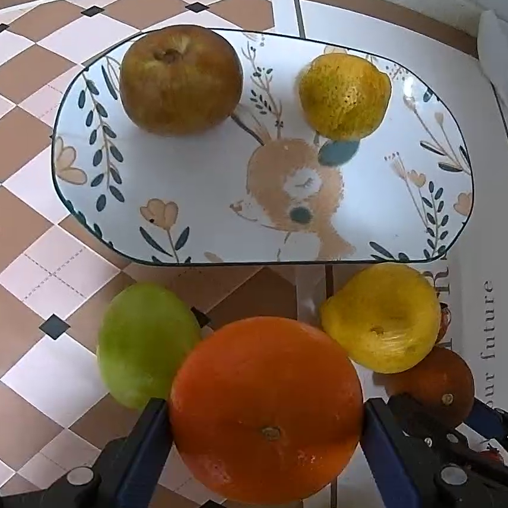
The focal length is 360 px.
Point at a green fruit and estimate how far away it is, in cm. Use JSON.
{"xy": [147, 330], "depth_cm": 15.3}
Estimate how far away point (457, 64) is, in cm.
27.3
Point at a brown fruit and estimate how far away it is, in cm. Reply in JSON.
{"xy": [180, 76], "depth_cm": 14.5}
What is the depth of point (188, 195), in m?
0.198
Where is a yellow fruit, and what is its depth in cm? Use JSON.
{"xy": [384, 317], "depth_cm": 17.5}
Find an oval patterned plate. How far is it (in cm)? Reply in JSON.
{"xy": [256, 189], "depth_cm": 20.8}
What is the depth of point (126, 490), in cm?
7.3
